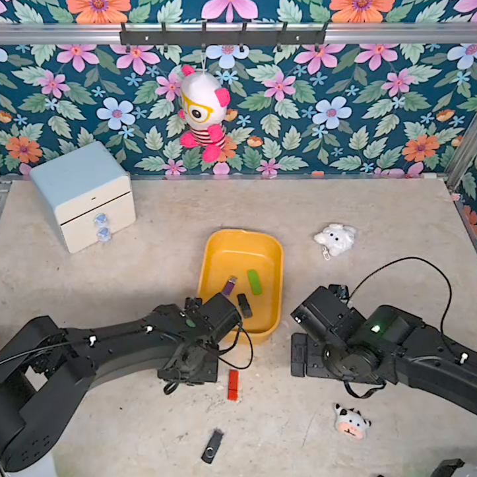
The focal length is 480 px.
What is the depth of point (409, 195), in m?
1.205
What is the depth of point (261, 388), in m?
0.894
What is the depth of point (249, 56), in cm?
101.5
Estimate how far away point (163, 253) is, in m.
1.088
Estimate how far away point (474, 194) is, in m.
1.184
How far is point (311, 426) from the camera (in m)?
0.848
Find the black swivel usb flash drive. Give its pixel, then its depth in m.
(209, 453), 0.811 m
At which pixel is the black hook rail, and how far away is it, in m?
(163, 37), 0.936 m
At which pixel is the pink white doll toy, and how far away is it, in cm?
(205, 99), 98.3 cm
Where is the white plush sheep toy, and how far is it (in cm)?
(337, 240), 106.5 cm
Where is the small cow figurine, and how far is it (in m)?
(349, 421), 0.826 m
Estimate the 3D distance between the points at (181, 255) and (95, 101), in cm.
40.1
